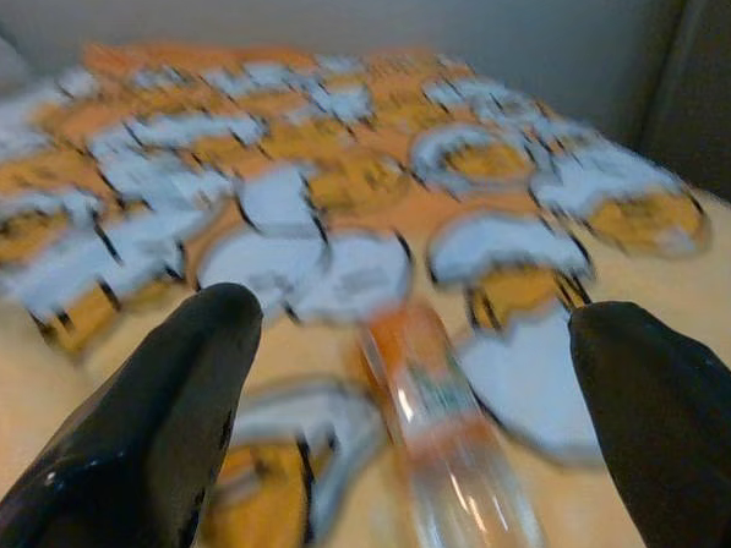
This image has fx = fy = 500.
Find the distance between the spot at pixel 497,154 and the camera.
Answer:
Around 58.2 centimeters.
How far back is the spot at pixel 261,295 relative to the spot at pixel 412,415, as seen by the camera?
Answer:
Around 14.5 centimeters.
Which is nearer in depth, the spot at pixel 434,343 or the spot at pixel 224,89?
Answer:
The spot at pixel 434,343.
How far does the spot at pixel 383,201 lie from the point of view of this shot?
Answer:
Around 49.4 centimeters.
